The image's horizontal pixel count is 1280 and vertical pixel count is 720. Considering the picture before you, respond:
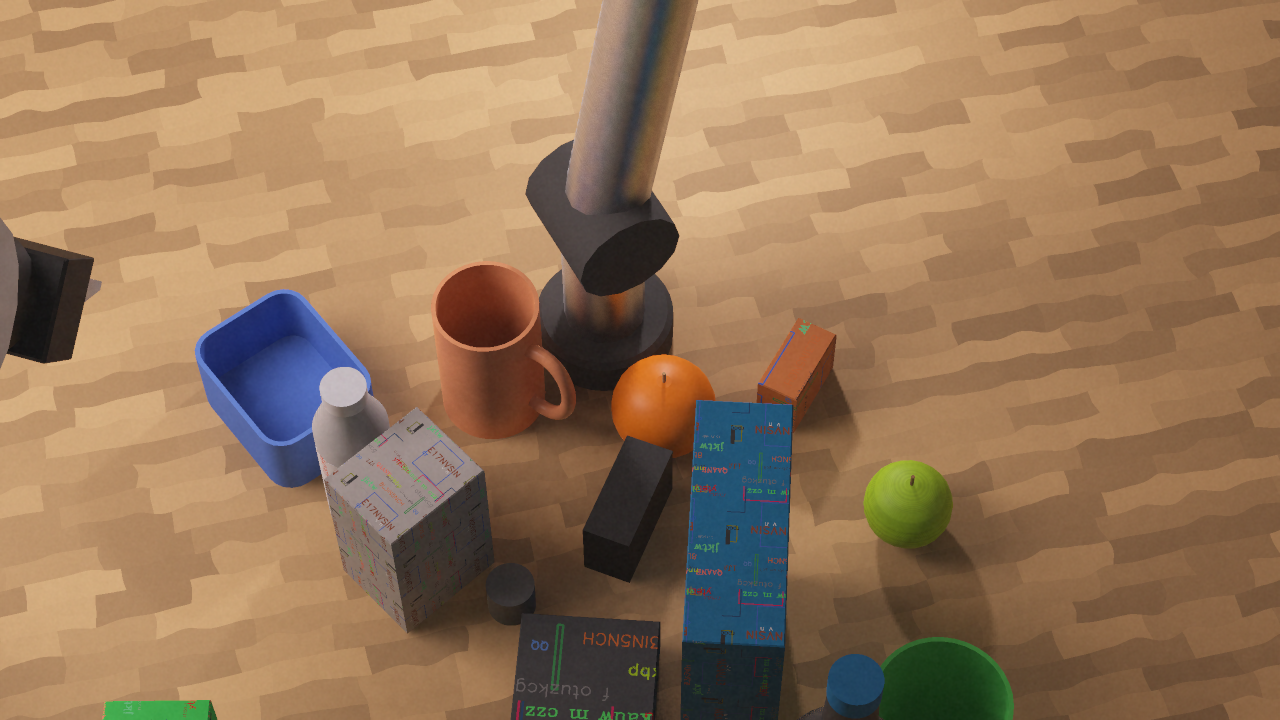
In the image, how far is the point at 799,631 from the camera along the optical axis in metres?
1.71

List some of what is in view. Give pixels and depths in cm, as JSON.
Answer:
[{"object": "block", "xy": [628, 509], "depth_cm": 169.9}, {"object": "box", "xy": [798, 369], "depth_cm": 176.6}]

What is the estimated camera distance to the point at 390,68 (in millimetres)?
1965

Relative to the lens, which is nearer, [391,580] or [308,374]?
[391,580]

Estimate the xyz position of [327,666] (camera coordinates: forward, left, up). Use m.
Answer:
(1.697, 0.207, -0.203)

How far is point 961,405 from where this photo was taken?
1802mm

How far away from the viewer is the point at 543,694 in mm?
1645

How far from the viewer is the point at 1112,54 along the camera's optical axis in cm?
197.0

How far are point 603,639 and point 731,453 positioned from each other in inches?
7.92

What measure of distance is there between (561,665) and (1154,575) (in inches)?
16.10

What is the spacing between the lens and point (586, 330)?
1.78m

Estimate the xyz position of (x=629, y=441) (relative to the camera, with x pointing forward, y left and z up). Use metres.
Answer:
(1.727, 0.007, -0.055)

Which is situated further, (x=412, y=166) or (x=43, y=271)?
(x=412, y=166)

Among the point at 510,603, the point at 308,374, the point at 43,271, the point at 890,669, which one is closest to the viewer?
the point at 43,271

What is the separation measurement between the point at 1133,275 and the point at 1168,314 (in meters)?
0.04

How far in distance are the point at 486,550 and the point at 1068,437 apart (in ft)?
1.36

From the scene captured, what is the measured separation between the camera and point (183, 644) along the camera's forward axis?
170.6 centimetres

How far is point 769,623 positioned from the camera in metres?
1.47
